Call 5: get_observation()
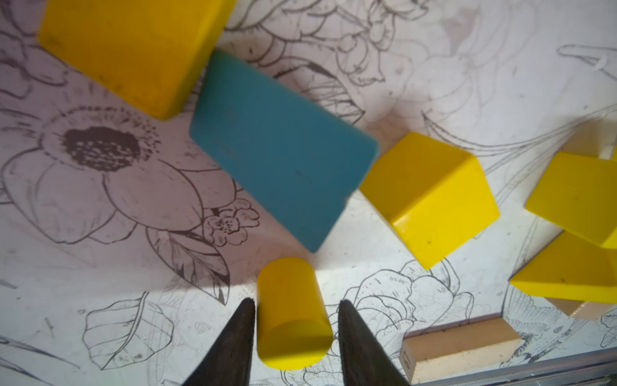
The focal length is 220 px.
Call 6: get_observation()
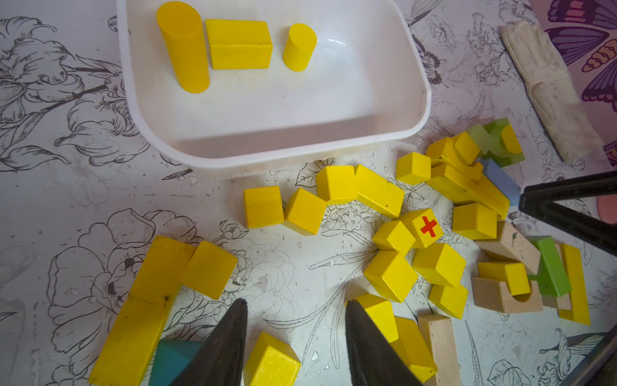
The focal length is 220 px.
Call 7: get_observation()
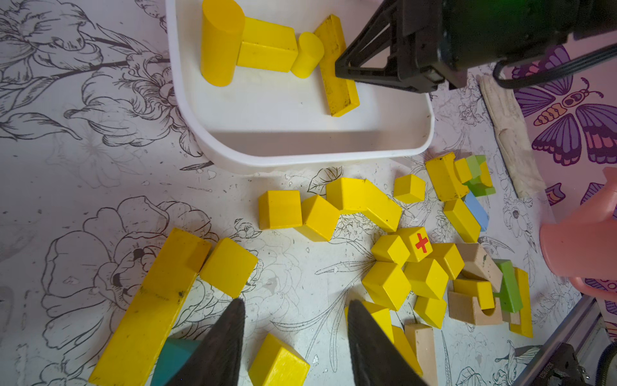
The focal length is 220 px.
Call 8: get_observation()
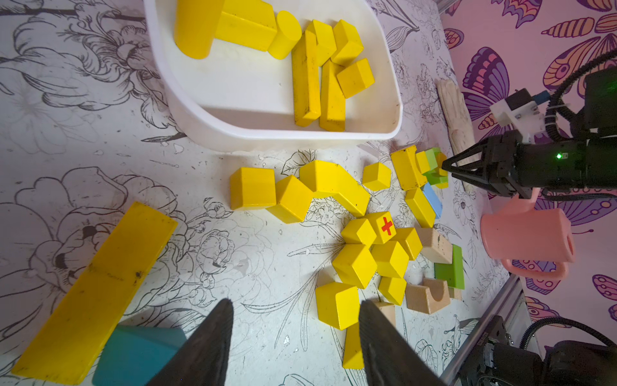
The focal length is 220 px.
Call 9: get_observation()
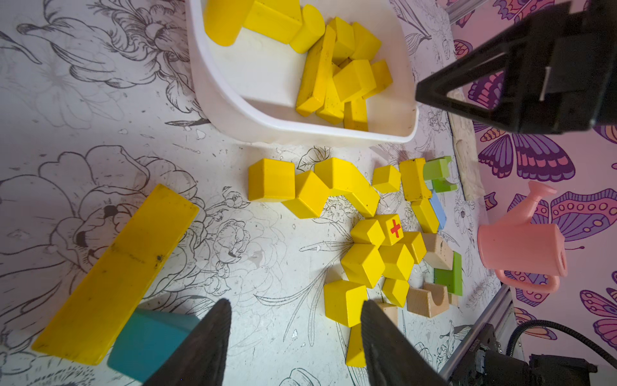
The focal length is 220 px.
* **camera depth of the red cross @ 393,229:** 25.6 cm.
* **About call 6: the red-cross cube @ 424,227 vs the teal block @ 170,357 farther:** The red-cross cube.
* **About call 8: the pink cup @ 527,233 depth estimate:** 41.6 cm.
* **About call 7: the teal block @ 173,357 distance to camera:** 14.4 cm.
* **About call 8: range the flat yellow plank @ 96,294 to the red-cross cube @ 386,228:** 25.4 cm.
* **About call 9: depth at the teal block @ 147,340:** 12.4 cm.
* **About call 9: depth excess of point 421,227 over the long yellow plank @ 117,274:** 23.1 cm.
